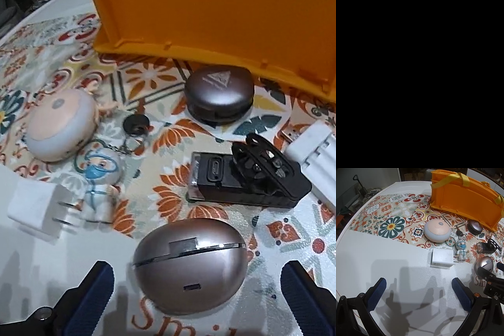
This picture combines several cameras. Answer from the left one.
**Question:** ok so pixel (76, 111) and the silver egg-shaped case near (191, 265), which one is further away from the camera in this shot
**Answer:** Pixel (76, 111)

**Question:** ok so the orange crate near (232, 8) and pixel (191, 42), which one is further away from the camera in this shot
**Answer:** Pixel (191, 42)

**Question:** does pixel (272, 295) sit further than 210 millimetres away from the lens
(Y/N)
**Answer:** N

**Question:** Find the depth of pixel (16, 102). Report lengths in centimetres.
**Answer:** 26.4 centimetres

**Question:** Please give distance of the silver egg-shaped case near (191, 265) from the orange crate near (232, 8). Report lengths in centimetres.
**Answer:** 18.4 centimetres

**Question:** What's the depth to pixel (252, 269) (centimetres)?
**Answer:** 13.1 centimetres

